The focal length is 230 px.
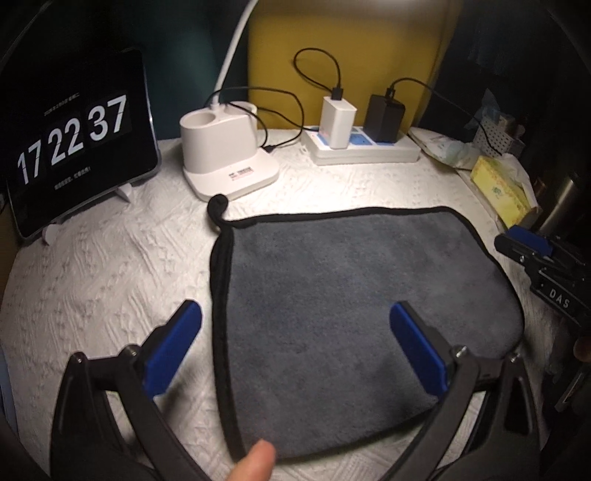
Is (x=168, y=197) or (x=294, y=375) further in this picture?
(x=168, y=197)

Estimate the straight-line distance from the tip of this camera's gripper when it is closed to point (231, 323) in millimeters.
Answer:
50

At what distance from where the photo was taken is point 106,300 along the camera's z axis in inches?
5.65

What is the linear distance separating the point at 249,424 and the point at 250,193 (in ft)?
0.702

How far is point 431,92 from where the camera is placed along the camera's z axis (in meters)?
0.303

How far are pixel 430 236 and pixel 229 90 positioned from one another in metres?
0.324

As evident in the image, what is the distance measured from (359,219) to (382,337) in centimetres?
12.1

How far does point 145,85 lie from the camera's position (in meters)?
0.186

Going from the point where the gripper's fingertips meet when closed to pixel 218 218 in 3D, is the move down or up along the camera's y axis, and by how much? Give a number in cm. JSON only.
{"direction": "up", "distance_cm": 5.4}

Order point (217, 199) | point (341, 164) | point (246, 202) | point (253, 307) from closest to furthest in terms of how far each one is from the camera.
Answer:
point (253, 307), point (217, 199), point (246, 202), point (341, 164)

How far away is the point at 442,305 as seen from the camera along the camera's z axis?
0.532 feet

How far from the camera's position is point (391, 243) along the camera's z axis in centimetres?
20.9

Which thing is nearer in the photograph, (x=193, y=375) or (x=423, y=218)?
(x=193, y=375)

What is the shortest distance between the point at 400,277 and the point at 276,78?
29.5cm

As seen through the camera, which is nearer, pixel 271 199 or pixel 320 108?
pixel 271 199

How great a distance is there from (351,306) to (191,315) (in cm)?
11.7

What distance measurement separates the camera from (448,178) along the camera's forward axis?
1.053 ft

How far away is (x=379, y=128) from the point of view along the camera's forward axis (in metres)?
0.284

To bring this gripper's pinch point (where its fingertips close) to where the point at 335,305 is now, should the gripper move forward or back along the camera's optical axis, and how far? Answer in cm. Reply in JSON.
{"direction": "forward", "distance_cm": 3.5}

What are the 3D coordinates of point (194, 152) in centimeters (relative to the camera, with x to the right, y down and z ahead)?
(-11.0, -9.5, 22.1)

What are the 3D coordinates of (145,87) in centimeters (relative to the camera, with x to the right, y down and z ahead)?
(-18.4, -18.7, 18.8)

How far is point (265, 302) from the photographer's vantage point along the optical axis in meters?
0.162

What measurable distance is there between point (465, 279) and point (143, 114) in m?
0.410

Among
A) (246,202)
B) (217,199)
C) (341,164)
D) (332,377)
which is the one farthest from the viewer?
(341,164)

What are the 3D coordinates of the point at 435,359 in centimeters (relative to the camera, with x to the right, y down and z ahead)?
(5.2, 4.4, 6.3)

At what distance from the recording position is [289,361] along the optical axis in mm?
133

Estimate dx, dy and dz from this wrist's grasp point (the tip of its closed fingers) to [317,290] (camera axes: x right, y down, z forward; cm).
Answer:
(1.8, 0.5, 4.2)
